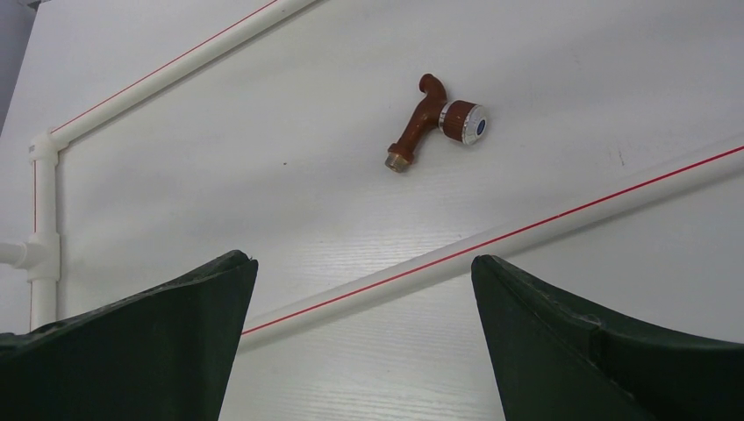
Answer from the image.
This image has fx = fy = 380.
<question>Say whether the arm needs to shift left or right to align with the brown tap.</question>
<answer>Right</answer>
<question>In the approach direction, what's the distance between the fingertips and the brown tap?</question>
<answer>21.1 cm</answer>
